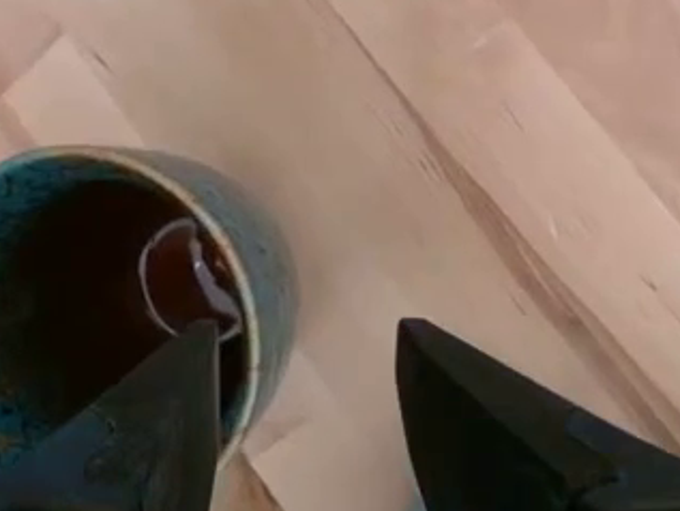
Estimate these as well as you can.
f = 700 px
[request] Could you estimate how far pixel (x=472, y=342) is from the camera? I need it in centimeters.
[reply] 26.9
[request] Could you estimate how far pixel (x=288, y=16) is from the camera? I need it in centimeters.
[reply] 26.5
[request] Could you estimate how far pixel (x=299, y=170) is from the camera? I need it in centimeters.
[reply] 27.1
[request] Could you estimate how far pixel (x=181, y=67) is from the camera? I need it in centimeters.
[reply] 27.3
